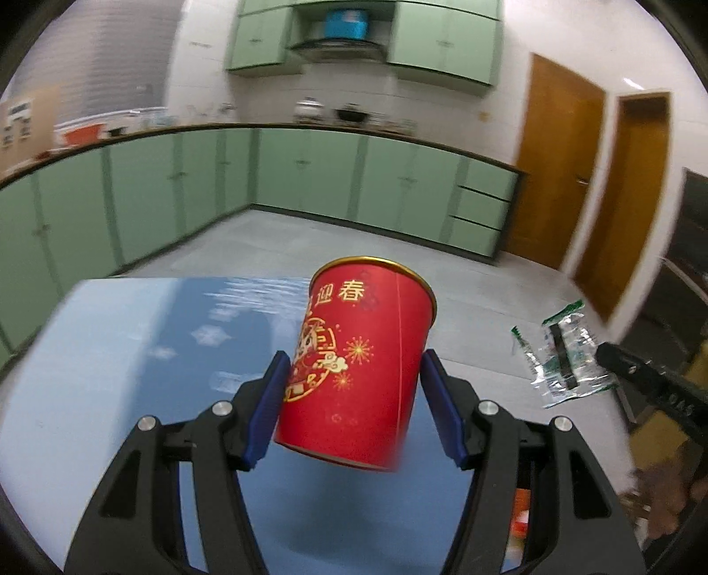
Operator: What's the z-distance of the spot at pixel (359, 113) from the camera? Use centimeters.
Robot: About 182.0 cm.
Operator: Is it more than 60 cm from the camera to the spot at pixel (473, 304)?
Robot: Yes
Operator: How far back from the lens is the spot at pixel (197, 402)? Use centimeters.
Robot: Close to 20.6 cm.
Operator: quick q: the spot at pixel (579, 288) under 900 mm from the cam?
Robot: No
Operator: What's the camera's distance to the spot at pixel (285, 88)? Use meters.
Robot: Approximately 2.115 m.
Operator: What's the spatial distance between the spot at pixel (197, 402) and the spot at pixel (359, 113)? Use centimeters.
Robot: 221.1 cm or so.
